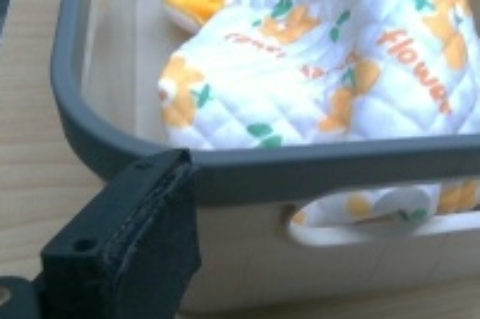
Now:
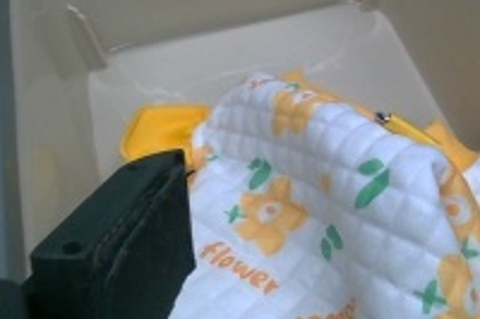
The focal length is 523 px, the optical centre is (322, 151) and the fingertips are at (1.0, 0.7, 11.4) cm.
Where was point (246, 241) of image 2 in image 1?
[265, 36]
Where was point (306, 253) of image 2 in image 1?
[315, 42]
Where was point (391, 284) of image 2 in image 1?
out of view
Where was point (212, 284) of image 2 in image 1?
[232, 47]
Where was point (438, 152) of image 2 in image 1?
out of view
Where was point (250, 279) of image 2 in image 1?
[266, 49]
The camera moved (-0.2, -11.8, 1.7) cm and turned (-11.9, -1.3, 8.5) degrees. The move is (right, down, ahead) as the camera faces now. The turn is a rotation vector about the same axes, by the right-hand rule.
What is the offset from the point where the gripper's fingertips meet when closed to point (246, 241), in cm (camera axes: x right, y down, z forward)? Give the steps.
In image 1: (265, 36)
Lens distortion: small
Corrected for the turn = (265, 36) rotated by (11.9, 1.3, -8.5) degrees = (248, -74)
Shift in y = -74 − 241 = -315 px
Pixels from centre = -74 − 151 = -225 px
Depth = (focal length × move down − pixels from centre × move ahead) / shift = (523 × (-11.8) − (-225) × 1.7) / (-315) = (-6171.4 − (-382.5)) / (-315) = -5788.9 / (-315) = 18.4 cm
Right of the camera = (x − centre x) × depth / focal length = (246 − 322) × 18.4 / 523 = -2.7 cm
Down from the camera = (y − centre y) × depth / focal length = (241 − 151) × 18.4 / 523 = 3.2 cm
From the fingertips = (right, down, depth) − fingertips = (-2.7, 3.2, 18.4) − (1.0, 0.7, 11.4) = (-3.7, 2.5, 7.0) cm
Between the fingers? no
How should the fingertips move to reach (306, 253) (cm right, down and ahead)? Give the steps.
In image 1: (315, 42)
Lens distortion: small
Corrected for the turn = (315, 42) rotated by (11.9, 1.3, -8.5) degrees = (301, -76)
Shift in y = -76 − 253 = -329 px
Pixels from centre = -76 − 151 = -227 px
Depth = (focal length × move down − pixels from centre × move ahead) / shift = (523 × (-11.8) − (-227) × 1.7) / (-329) = (-6171.4 − (-385.9)) / (-329) = -5785.5 / (-329) = 17.6 cm
Right of the camera = (x − centre x) × depth / focal length = (306 − 322) × 17.6 / 523 = -0.5 cm
Down from the camera = (y − centre y) × depth / focal length = (253 − 151) × 17.6 / 523 = 3.4 cm
From the fingertips = (right, down, depth) − fingertips = (-0.5, 3.4, 17.6) − (1.0, 0.7, 11.4) = (-1.5, 2.7, 6.2) cm
Between the fingers? no
